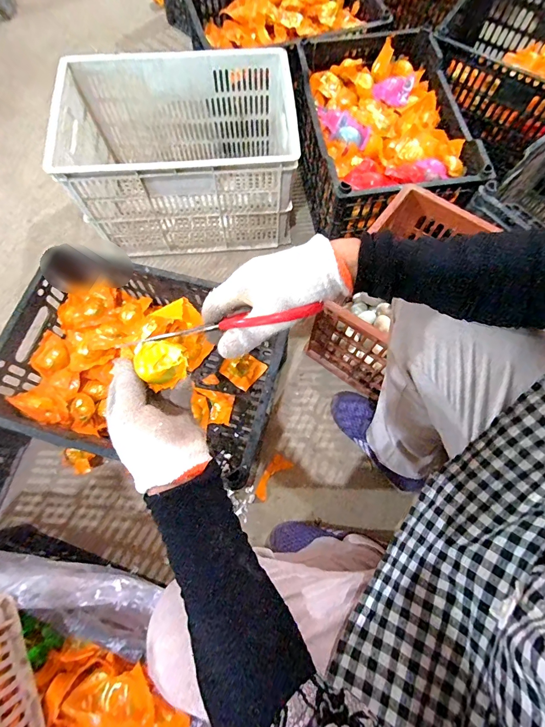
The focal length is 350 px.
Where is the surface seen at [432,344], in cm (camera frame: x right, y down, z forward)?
(16.2, -2.0, 35.1)

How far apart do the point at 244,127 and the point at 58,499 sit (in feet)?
3.132

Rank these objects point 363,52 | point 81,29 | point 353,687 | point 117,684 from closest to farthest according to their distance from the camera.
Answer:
point 353,687
point 117,684
point 363,52
point 81,29

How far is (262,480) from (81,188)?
0.671 metres

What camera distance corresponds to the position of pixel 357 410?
2.335 feet

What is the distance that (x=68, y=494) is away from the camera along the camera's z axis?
2.288ft

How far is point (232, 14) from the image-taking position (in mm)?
884

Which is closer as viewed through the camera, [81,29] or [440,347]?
[440,347]

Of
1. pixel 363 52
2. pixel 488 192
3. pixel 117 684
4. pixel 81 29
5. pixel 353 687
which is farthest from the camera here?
pixel 81 29

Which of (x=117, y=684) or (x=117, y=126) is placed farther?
(x=117, y=126)

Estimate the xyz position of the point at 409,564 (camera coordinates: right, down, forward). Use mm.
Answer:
(142, 207, 357)

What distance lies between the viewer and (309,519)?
0.680 meters

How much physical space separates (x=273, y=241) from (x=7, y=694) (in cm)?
87.4

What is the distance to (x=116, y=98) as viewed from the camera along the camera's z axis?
2.543 ft

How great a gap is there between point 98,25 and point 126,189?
0.943 m

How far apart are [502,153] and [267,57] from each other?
62.0 cm

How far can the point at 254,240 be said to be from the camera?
867mm

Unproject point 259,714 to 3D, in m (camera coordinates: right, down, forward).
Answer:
(-0.009, 0.238, 0.235)

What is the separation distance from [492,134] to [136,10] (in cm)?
120.4

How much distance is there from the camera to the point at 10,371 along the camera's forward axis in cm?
58.1

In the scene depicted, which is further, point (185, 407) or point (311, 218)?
point (311, 218)

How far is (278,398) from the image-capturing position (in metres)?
0.750

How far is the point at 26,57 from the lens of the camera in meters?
1.059
